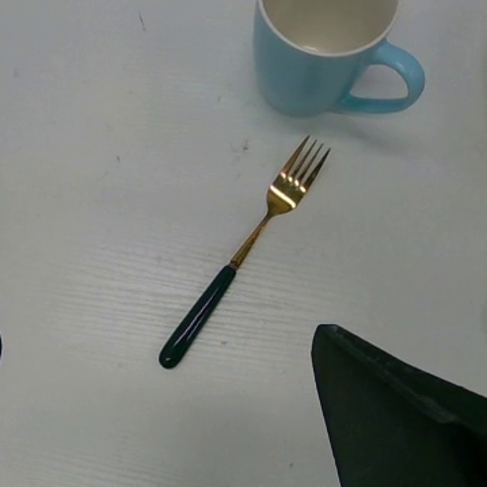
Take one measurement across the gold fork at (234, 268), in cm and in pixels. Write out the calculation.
Actual span: about 19.6 cm
Edge pixels: (169, 368), (319, 142)
Span in pixels = sqrt((319 - 169)^2 + (368 - 142)^2) = 271 px
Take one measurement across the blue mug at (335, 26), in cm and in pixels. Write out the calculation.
Actual span: about 7.7 cm
Edge pixels: (254, 29), (391, 24)
Span in pixels = sqrt((391 - 254)^2 + (29 - 24)^2) = 137 px
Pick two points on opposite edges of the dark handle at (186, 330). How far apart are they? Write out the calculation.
Actual span: about 8.1 cm
Edge pixels: (164, 365), (229, 266)
Span in pixels = sqrt((229 - 164)^2 + (365 - 266)^2) = 118 px
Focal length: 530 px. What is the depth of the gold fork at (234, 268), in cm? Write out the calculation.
Depth = focal length * actual span / span in pixels = 530 * 19.6 / 271 = 38.3 cm
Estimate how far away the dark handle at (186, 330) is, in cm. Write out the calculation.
Depth = focal length * actual span / span in pixels = 530 * 8.1 / 118 = 36.4 cm
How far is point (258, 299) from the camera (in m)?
0.372
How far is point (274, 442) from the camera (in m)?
0.355
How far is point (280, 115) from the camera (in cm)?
39.3
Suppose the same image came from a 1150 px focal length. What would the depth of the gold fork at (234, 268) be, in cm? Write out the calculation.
Depth = focal length * actual span / span in pixels = 1150 * 19.6 / 271 = 83.2 cm
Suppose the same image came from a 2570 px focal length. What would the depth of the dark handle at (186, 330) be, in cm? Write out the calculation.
Depth = focal length * actual span / span in pixels = 2570 * 8.1 / 118 = 176.4 cm
